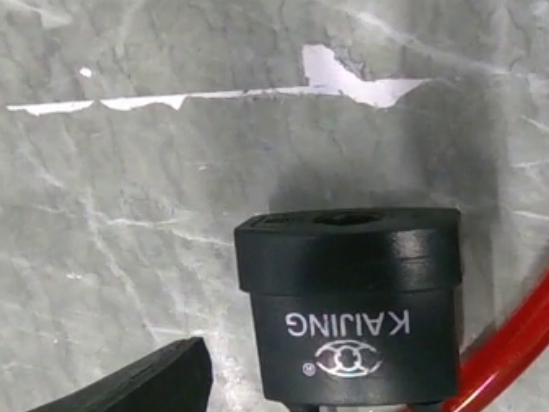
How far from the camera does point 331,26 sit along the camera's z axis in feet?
0.62

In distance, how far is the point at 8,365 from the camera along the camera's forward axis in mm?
236

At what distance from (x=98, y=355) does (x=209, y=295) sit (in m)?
0.04

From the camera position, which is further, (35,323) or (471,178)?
(35,323)

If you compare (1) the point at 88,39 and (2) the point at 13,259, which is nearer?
(1) the point at 88,39

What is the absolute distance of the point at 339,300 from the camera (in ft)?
0.57

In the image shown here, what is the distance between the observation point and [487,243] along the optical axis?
0.19m

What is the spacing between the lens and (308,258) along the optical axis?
0.17 m

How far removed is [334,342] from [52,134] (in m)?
0.10

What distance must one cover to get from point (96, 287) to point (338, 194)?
0.258ft

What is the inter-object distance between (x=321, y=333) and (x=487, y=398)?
2.10 inches

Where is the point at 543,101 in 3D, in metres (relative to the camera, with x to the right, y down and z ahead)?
(0.070, -0.028, 0.177)

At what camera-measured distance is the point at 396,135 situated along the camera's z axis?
0.621 ft

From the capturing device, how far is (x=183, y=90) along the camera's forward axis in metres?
0.20

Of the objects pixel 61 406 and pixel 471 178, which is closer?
pixel 61 406

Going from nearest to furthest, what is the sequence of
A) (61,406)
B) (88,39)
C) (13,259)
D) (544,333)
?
(61,406), (544,333), (88,39), (13,259)

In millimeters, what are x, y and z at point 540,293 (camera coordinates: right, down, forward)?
(72, 23, 181)

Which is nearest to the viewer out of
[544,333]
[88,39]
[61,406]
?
[61,406]

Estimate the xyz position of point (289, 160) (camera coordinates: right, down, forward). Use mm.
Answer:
(5, -12, 199)

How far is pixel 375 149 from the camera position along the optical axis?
192mm

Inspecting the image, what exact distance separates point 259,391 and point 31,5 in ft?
0.40

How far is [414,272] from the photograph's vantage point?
169 millimetres

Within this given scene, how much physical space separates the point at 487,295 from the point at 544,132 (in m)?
0.05
